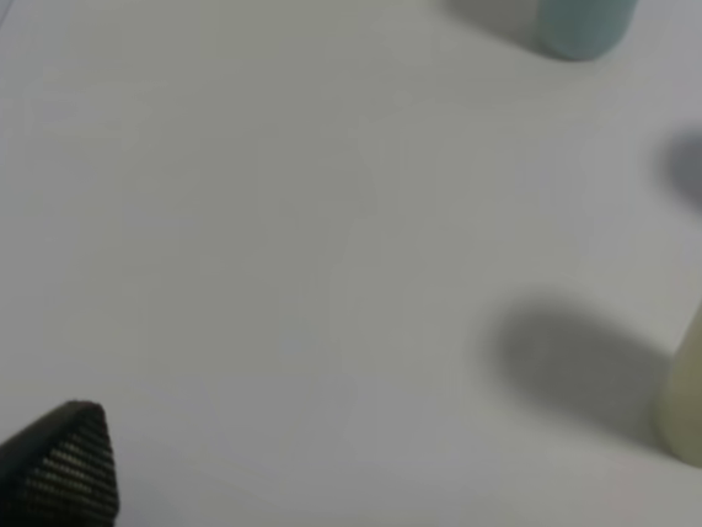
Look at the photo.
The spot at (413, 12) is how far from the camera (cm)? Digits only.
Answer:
53.2
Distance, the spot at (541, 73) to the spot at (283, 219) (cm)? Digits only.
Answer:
20.4
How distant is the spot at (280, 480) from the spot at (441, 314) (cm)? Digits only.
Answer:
11.3
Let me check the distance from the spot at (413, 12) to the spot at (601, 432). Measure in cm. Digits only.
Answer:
33.0
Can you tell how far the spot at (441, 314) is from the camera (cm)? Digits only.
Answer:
36.8
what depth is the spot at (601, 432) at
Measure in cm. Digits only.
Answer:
32.7
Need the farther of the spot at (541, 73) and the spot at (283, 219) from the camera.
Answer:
spot at (541, 73)
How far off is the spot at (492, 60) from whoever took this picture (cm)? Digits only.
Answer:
49.7
